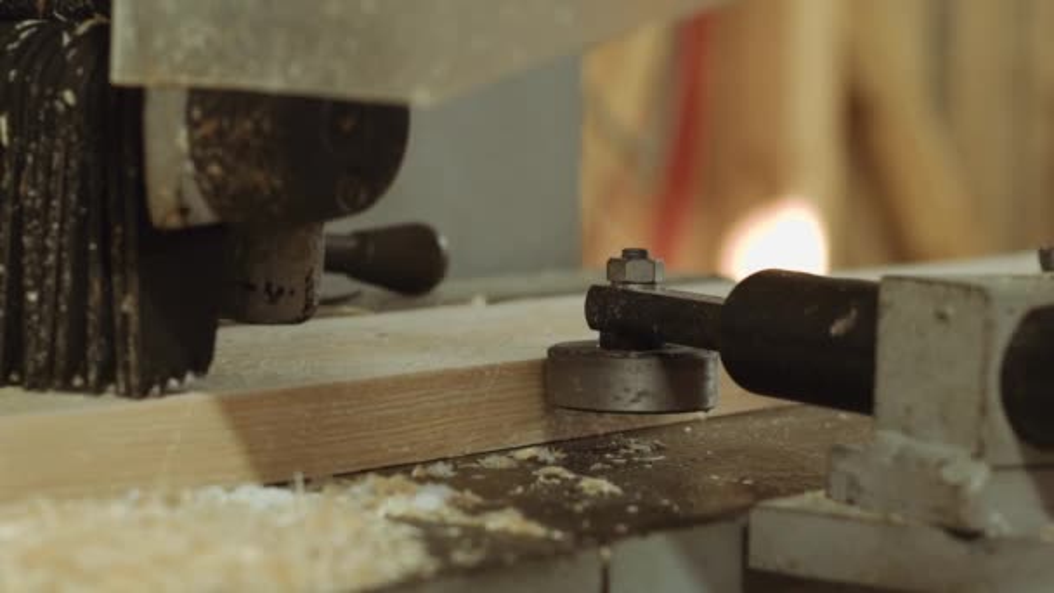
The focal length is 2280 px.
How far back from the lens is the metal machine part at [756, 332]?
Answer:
Approx. 690 mm
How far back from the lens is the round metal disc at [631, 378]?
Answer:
Approx. 753 mm
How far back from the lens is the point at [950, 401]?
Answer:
Approx. 645 mm
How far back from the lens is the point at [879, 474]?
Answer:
Approx. 659 mm
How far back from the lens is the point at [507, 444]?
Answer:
Approx. 770 mm
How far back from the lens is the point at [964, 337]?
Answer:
Approx. 639 mm
